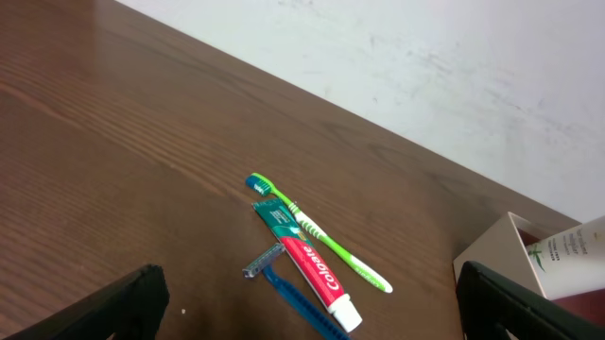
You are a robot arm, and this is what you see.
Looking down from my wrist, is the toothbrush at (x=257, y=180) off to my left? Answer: yes
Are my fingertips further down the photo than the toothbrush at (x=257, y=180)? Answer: yes
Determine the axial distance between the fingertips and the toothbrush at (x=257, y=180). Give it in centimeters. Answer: 22
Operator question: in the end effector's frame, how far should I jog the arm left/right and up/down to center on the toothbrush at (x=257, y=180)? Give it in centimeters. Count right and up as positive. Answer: [-5, -8]
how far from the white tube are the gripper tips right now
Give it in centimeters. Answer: 28
